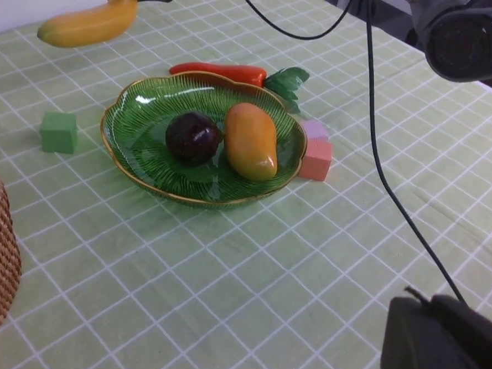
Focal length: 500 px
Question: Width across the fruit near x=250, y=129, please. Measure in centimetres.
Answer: Best guess: 5.9 cm.

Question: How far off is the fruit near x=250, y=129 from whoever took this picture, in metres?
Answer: Its depth is about 0.567 m.

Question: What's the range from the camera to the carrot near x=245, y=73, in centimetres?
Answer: The carrot near x=245, y=73 sits about 69.4 cm away.

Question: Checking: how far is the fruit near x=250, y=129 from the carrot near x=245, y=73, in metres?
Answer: 0.159 m or so.

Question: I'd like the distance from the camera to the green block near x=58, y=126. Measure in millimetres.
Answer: It's roughly 560 mm from the lens.

